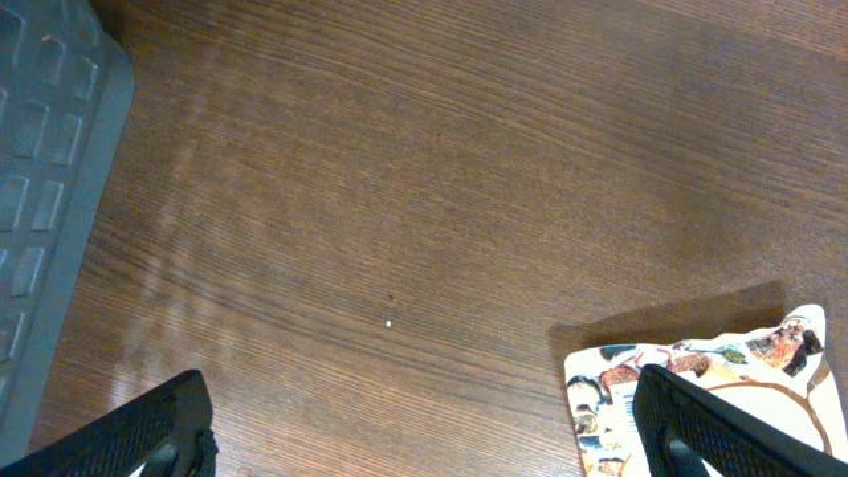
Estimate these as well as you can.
Question: Along the gripper's forward direction, how far do the fingertips have left to the green packet?
Answer: 13.3 cm

Question: Quick one: lateral offset from the jaws to the green packet?
Answer: right 21.1 cm

